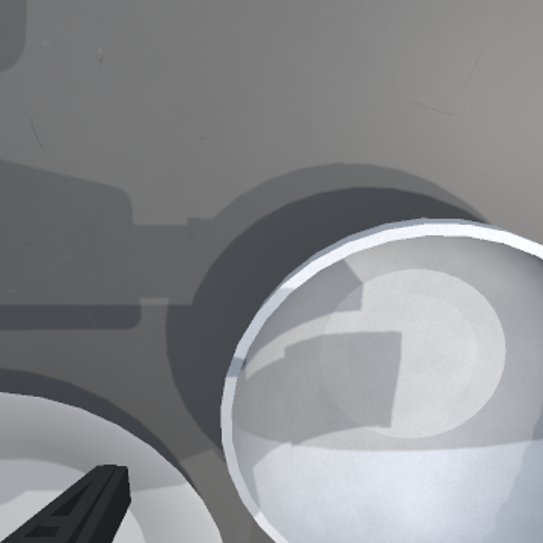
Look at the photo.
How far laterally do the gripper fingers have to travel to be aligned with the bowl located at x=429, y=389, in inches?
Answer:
1.3 in to the right
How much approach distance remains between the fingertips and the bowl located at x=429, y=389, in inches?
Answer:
3.7 in
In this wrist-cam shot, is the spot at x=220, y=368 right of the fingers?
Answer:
No
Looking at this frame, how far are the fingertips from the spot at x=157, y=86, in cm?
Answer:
13.4 cm
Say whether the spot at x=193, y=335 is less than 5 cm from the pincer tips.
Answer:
No
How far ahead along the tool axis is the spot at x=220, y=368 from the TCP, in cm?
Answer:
9.7 cm
